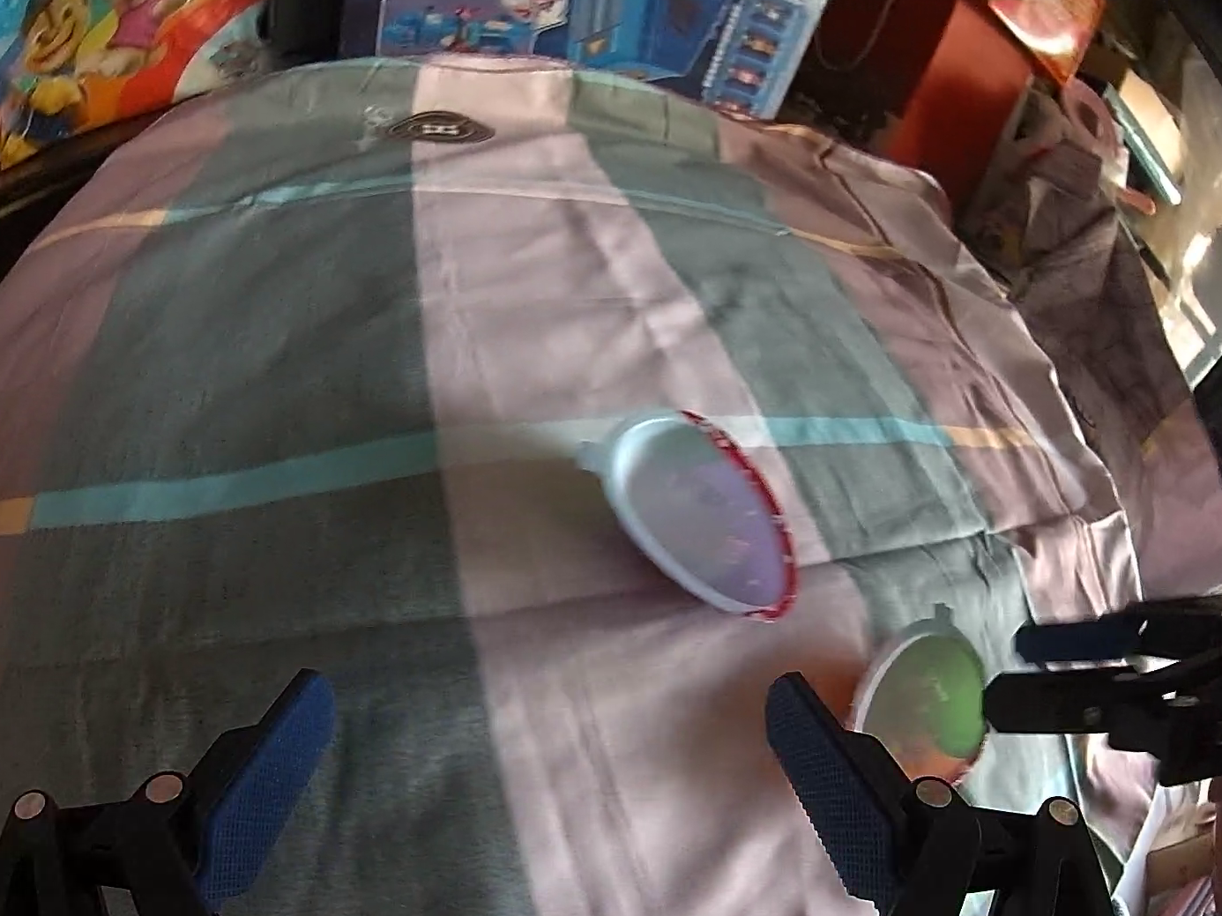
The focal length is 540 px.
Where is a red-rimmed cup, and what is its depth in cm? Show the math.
Location: (699, 517)
Opposite edges: (633, 416), (773, 619)
Size in the image = sqrt((773 - 633)^2 + (619 - 416)^2) = 247 px
Physical size: about 7.1 cm
Distance from the camera = focal length * physical size / size in the image = 540 * 7.1 / 247 = 15.5 cm
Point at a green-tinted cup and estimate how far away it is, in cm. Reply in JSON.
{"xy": [928, 703], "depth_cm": 14.7}
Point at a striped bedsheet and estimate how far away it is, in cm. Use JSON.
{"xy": [227, 381], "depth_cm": 17.0}
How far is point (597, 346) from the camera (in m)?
0.210
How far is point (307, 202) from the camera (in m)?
0.241
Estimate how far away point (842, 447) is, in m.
0.216
